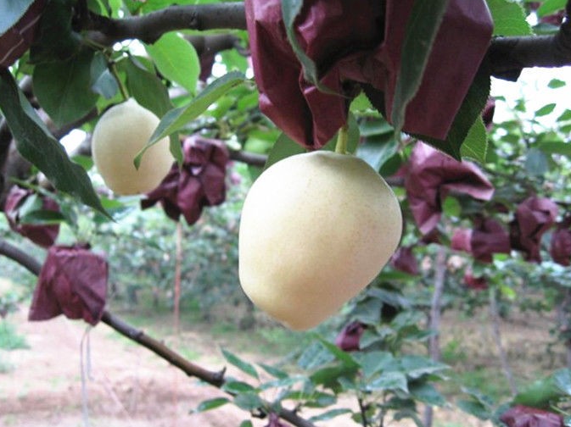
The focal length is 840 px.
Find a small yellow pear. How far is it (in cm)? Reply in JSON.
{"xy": [315, 235], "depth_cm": 44.4}
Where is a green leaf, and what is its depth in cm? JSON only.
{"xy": [42, 145], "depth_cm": 49.3}
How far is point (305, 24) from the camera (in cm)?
40.6
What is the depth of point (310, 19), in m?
0.406
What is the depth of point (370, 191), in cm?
44.9
